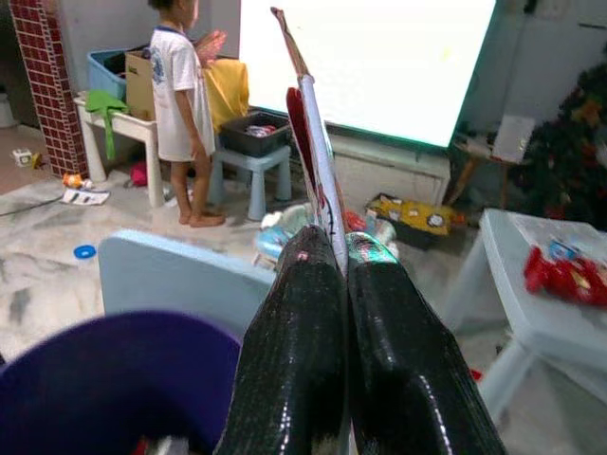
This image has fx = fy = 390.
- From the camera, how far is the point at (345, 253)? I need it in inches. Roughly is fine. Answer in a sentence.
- The point at (345, 253) sits 3 in from the camera.
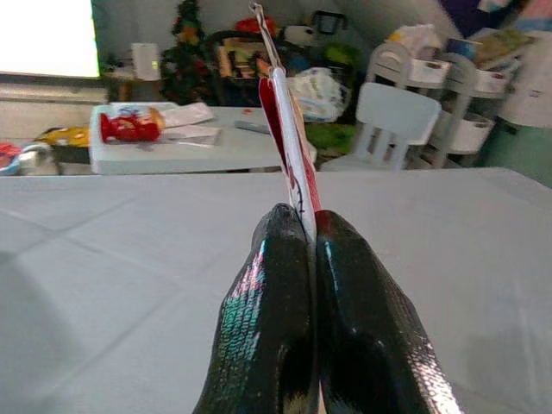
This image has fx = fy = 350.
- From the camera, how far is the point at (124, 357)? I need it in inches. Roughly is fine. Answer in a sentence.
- The point at (124, 357) sits 7 in from the camera.
